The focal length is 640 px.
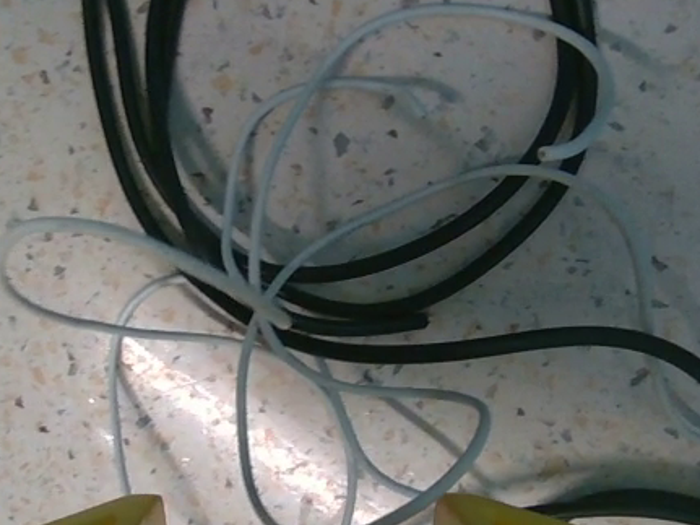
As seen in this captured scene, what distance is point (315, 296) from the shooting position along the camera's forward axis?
129 mm

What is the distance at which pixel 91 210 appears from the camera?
13.2 centimetres

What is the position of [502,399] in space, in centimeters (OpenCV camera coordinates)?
(3.0, 2.7, 12.9)

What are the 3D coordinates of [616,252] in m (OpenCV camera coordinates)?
(0.049, -0.002, 0.124)

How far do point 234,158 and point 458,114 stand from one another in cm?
4.4

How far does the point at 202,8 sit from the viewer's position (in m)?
0.125

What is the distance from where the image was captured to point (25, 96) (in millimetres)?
131

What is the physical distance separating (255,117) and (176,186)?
21mm

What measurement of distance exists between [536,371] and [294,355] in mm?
48

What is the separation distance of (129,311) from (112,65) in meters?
0.051

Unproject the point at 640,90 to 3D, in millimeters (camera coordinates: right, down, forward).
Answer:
(52, -31, 120)

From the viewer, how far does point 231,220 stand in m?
0.129

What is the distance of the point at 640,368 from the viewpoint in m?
0.126

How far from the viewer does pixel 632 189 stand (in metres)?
0.122

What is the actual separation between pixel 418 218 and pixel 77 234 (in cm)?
7.3

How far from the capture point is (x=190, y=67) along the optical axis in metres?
0.127

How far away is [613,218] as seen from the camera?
4.84 inches
